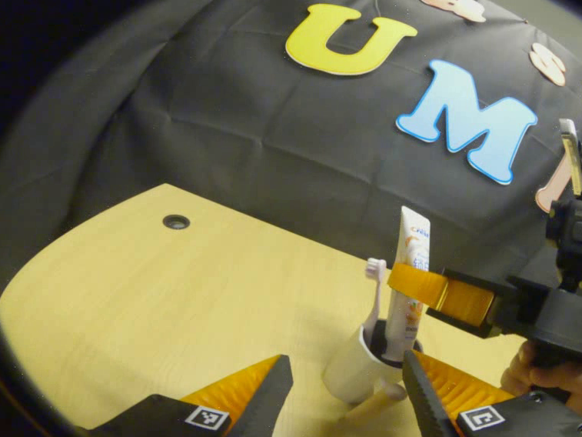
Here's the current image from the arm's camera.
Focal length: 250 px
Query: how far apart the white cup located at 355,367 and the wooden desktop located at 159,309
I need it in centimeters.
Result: That's roughly 26.8 centimeters.
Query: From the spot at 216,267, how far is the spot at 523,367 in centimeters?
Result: I'd say 45.8 centimeters.
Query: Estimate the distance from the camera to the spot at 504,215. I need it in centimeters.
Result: Maybe 51.9 centimeters.
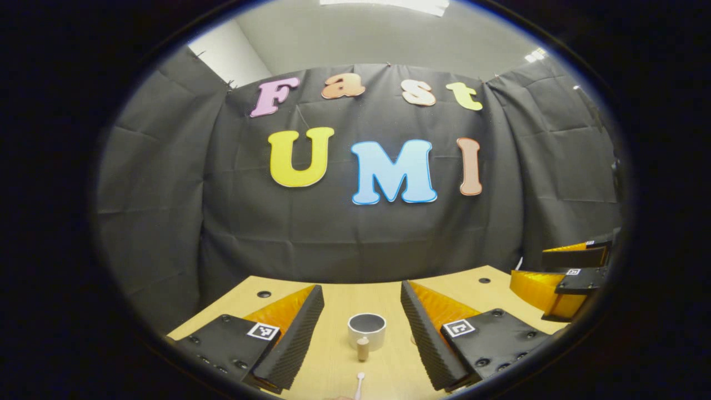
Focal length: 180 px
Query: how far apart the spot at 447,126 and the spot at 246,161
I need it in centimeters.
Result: That's roughly 94.6 centimeters.
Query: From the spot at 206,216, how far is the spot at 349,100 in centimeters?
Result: I'd say 96.0 centimeters.
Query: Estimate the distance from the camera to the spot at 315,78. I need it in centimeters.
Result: Maybe 68.0 centimeters.
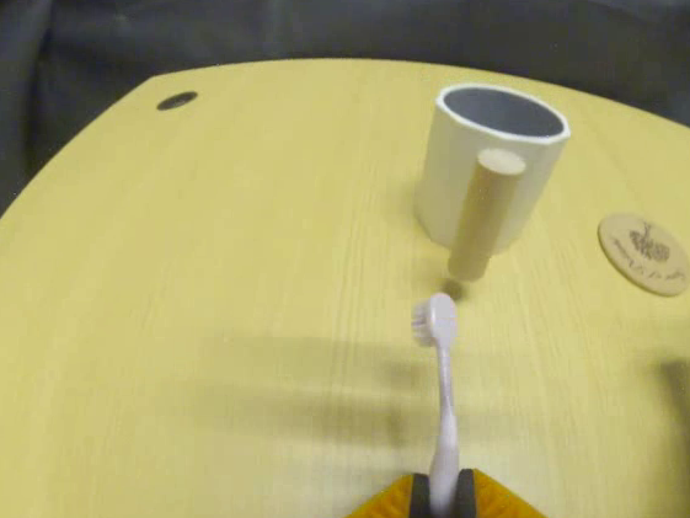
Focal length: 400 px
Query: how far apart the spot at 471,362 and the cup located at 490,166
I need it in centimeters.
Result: That's roughly 11.9 centimeters.
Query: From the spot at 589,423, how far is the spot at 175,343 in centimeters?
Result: I'd say 24.6 centimeters.
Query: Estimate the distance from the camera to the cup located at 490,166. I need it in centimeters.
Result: Maybe 16.1 centimeters.
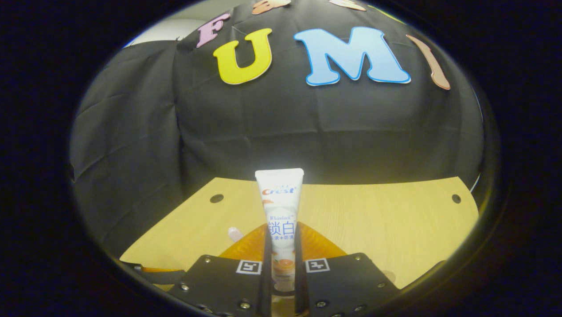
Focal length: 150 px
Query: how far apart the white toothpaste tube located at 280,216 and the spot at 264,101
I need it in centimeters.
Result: That's roughly 48.8 centimeters.
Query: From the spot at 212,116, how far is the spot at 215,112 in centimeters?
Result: I'd say 2.3 centimeters.
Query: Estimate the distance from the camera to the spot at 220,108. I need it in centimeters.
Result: Maybe 55.9 centimeters.
